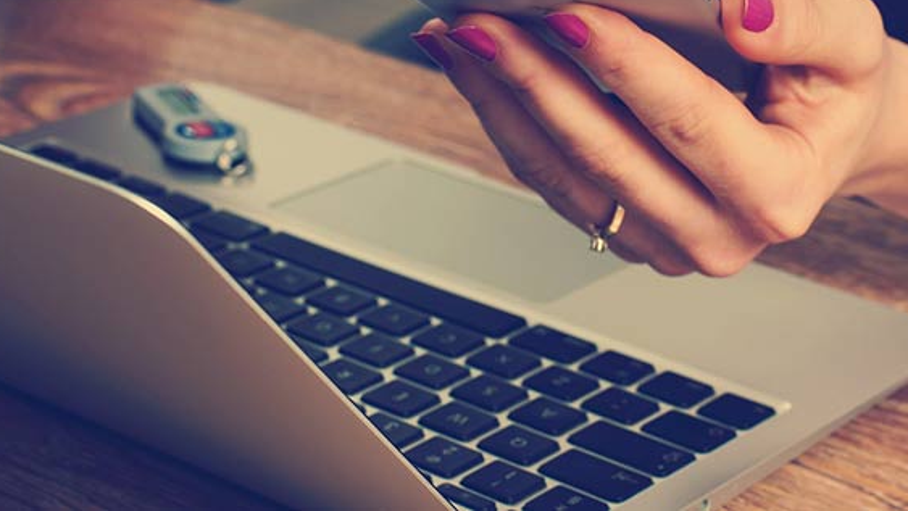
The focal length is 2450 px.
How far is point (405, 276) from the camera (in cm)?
67.6
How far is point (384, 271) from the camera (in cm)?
67.6
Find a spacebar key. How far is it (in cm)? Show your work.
Pixel: (392, 286)
Edge pixels: (257, 240), (518, 328)
Size in pixels = √((518 − 257)² + (328 − 240)²) = 275 px
Real size ≈ 7.5 cm
Depth = focal length × real size / size in pixels = 2450 × 7.5 / 275 = 66.8 cm
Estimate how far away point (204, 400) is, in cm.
56.0
